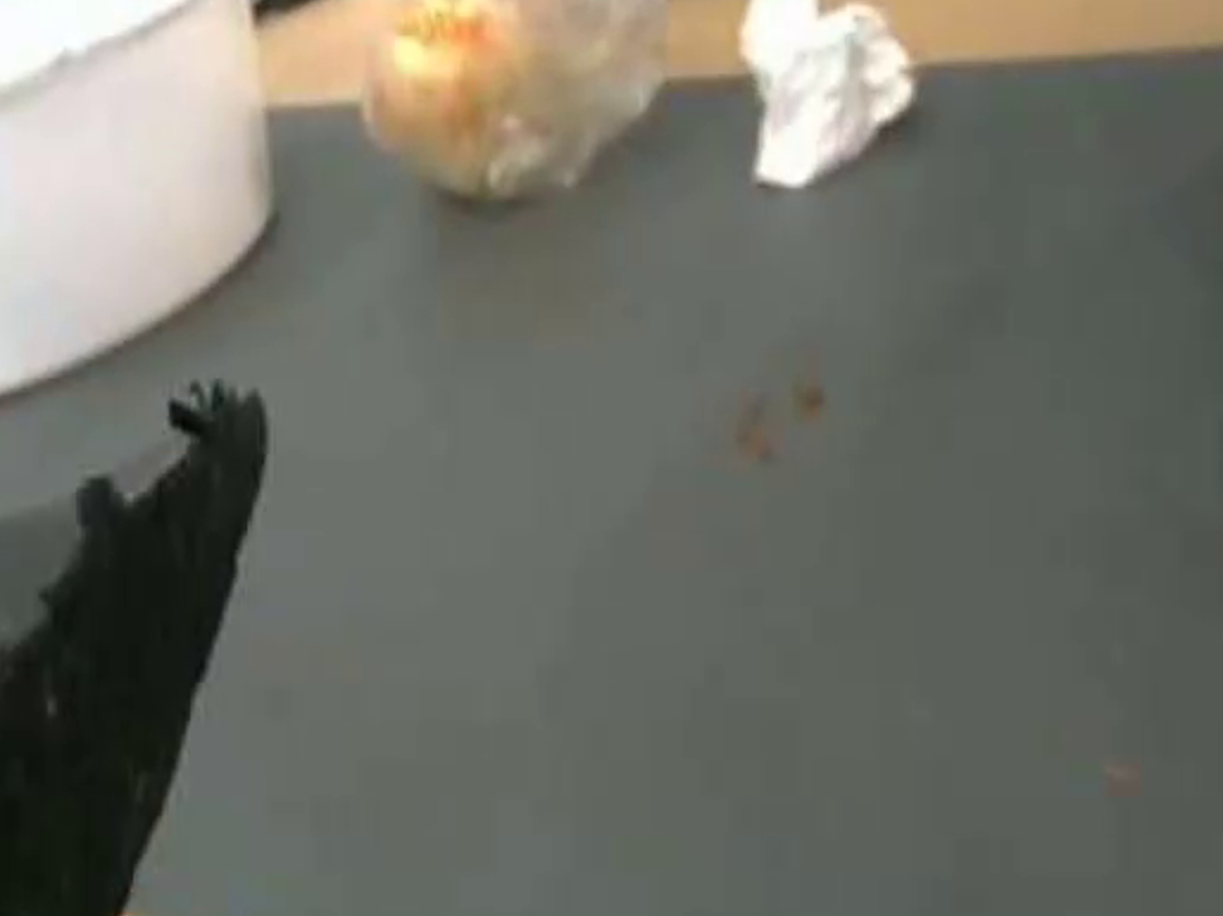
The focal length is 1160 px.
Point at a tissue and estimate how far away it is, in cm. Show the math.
Position in the image: (833, 70)
Endpoints: (755, 74), (907, 56)
Apparent span = sqrt((907 - 755)^2 + (74 - 56)^2) = 153 px
True span ≈ 5.8 cm
Distance from the camera = focal length * true span / apparent span = 1160 * 5.8 / 153 = 44.0 cm
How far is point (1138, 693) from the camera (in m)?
0.23
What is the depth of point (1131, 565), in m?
0.26
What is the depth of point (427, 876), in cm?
23.5
